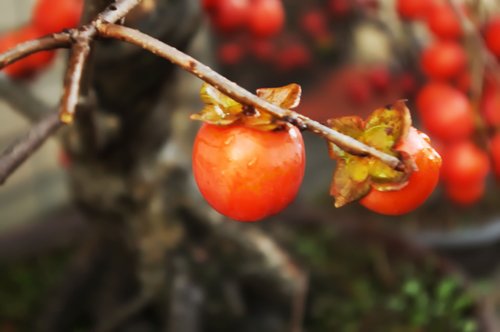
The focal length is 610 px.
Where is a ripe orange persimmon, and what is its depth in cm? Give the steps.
Position in the image: (248, 169)
Opposite edges: (192, 164), (303, 174)
Apparent size = √((303 - 192)² + (174 - 164)²) = 111 px
Real size ≈ 2.8 cm
Depth = focal length · real size / apparent size = 610 · 2.8 / 111 = 15.4 cm
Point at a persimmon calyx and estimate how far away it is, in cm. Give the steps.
Position in the image: (240, 113)
Opposite edges: (189, 117), (299, 102)
Apparent size = √((299 - 189)² + (117 - 102)²) = 111 px
Real size ≈ 2.8 cm
Depth = focal length · real size / apparent size = 610 · 2.8 / 111 = 15.4 cm
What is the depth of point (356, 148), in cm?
13.8
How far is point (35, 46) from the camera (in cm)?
14.0
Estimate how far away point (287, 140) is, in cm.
15.5
